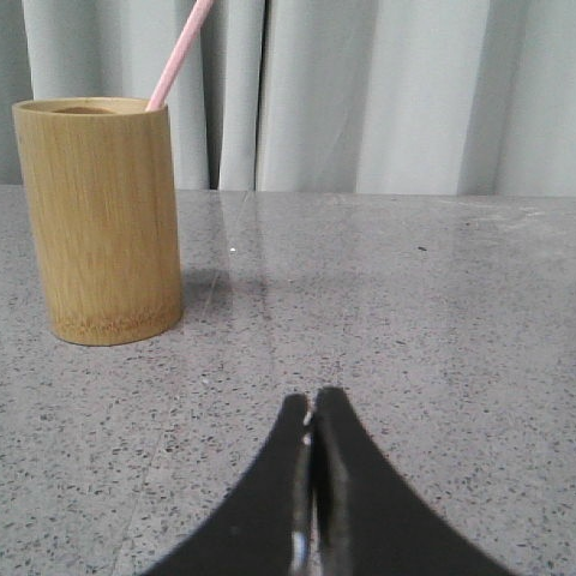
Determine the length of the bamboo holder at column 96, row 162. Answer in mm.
148 millimetres
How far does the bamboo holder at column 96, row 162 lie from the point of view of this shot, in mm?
296 millimetres
